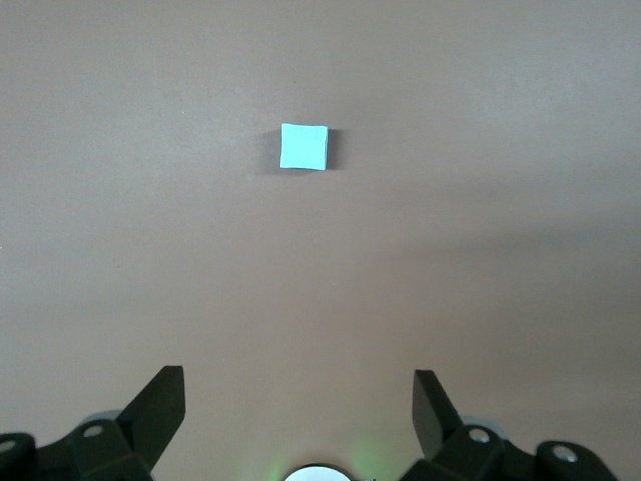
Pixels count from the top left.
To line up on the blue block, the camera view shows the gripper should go up.
